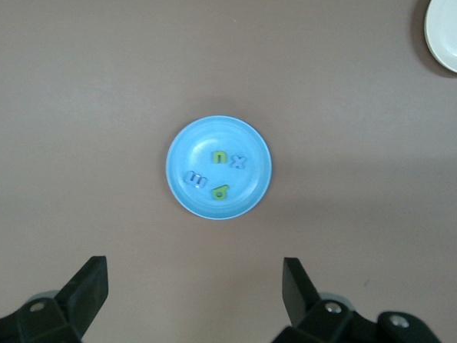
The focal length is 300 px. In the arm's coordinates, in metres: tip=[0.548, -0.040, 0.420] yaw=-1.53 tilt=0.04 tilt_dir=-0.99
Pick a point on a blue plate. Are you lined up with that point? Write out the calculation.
Blue plate: at (219, 158)
Spot straight below the gripper: (202, 178)
Offset right in the picture ≈ 0.035 m
Offset up in the picture ≈ 0.040 m
Picture right, in the arm's axes = (cos(yaw), sin(yaw)) = (cos(-1.53), sin(-1.53)) = (0.041, -0.999)
Picture up, in the arm's axes = (-sin(yaw), cos(yaw)) = (0.999, 0.041)
Move = offset right · picture right + offset up · picture up = 0.035 · (0.041, -0.999) + 0.040 · (0.999, 0.041) = (0.041, -0.033) m
Target = tip + move = (0.548, -0.040) + (0.041, -0.033) = (0.589, -0.073) m
Distance to move = √(0.041² + (-0.033)²) = 0.053 m
Lined up (within 0.02 m)? 0.053 ≥ 0.02, so no
